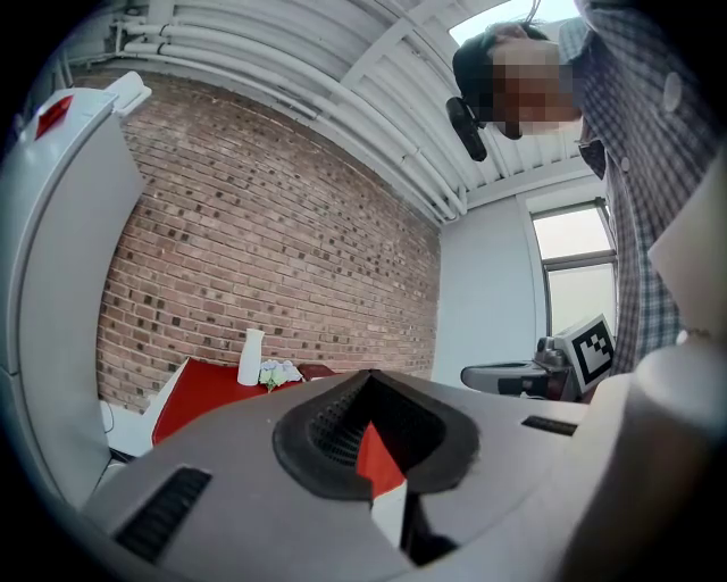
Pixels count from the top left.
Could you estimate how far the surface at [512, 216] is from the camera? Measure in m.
1.52
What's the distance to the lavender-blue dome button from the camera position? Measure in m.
not in view
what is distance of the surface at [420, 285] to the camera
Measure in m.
1.76
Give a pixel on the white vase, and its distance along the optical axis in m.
[250, 356], 0.62 meters
